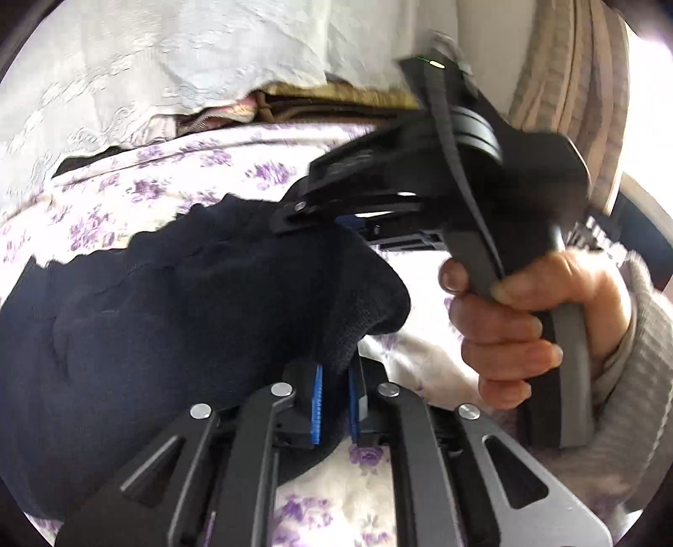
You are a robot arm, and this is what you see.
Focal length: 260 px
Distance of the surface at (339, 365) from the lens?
0.102 metres
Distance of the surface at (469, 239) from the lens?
0.088 metres
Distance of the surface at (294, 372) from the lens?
0.094 metres
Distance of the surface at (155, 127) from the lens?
0.336 metres
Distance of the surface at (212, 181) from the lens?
0.265 metres
